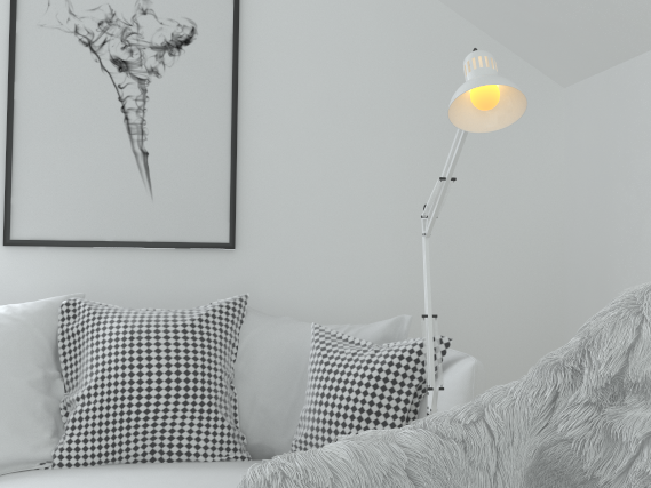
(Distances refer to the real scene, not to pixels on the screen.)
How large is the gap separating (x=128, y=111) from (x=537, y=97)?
140cm

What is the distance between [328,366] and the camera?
2620 mm

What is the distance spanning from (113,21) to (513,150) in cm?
141

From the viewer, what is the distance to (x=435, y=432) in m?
1.77

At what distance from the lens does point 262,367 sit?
2.86m

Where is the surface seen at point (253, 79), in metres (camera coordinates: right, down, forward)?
(-0.24, -0.55, 3.37)

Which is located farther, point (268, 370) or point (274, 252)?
point (274, 252)

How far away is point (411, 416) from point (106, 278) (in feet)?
4.05

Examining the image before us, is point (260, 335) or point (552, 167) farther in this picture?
point (552, 167)

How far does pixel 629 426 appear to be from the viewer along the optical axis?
1655mm

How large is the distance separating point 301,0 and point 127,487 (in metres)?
1.74

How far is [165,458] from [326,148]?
1.21 meters

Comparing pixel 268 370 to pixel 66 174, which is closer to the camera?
pixel 268 370

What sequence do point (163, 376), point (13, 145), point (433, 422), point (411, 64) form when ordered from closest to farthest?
point (433, 422), point (163, 376), point (13, 145), point (411, 64)

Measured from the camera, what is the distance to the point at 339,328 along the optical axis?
2914 millimetres

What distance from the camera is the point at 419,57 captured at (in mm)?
3459

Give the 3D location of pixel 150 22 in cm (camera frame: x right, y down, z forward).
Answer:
(-57, -72, 331)

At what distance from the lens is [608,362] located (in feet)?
5.66

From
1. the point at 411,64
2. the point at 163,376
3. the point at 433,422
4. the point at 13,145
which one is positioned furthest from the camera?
the point at 411,64

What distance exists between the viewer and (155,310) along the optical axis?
299cm

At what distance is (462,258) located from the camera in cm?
347

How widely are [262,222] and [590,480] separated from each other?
6.11 ft

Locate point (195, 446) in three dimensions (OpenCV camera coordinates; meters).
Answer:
(-0.34, 0.53, 2.71)
